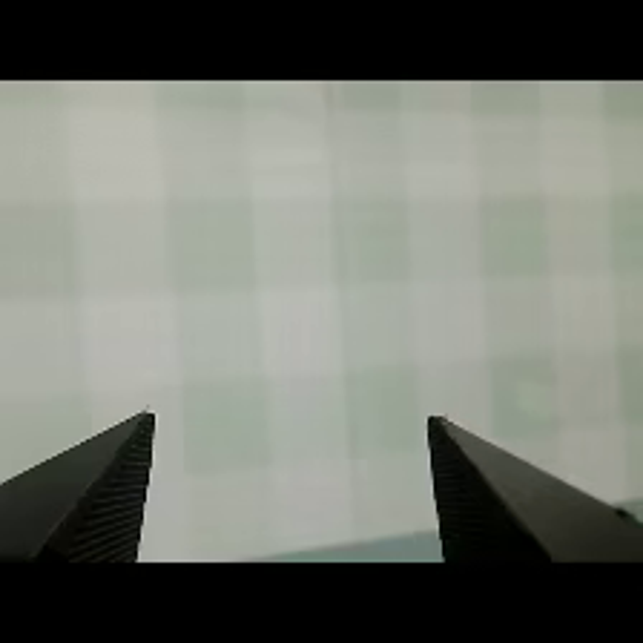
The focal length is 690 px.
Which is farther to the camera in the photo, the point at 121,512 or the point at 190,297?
the point at 190,297

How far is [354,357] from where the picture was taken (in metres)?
0.334

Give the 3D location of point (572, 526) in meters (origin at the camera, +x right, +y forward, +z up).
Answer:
(0.032, 0.081, -0.023)

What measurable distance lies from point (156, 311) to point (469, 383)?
15.9 cm

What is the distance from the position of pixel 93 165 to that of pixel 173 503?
0.507 feet

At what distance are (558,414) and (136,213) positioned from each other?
237mm

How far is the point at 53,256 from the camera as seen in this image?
0.977 ft

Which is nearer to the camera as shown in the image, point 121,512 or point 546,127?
point 121,512

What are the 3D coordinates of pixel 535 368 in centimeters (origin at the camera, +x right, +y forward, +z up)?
(12.3, 36.0, -1.9)

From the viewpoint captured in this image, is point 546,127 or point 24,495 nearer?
point 24,495

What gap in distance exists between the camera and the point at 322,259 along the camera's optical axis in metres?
0.330

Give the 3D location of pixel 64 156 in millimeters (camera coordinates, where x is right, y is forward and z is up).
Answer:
(-102, 298, 76)

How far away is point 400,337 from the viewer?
13.39 inches

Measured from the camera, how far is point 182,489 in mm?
312

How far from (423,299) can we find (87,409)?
0.549 ft

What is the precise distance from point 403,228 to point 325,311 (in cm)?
5.8

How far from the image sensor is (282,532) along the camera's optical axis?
0.323 meters

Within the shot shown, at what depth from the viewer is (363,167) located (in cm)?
33.4

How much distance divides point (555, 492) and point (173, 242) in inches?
9.74

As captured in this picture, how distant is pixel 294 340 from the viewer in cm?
32.6

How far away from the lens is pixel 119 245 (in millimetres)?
305
